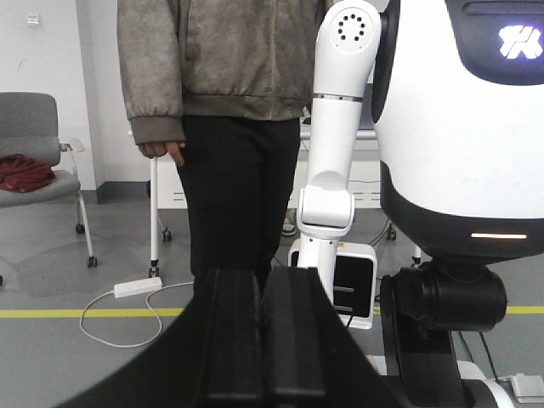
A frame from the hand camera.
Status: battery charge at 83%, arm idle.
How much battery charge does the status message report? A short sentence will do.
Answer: The battery charge is at 83%.
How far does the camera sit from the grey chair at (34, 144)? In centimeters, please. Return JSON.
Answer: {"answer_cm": 251.7}
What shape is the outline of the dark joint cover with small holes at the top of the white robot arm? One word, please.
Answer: Round
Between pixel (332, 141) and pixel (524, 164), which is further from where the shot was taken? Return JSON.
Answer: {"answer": "pixel (332, 141)"}
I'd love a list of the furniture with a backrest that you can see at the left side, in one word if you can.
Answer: Chair
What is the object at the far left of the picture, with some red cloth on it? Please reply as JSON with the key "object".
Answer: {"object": "chair"}
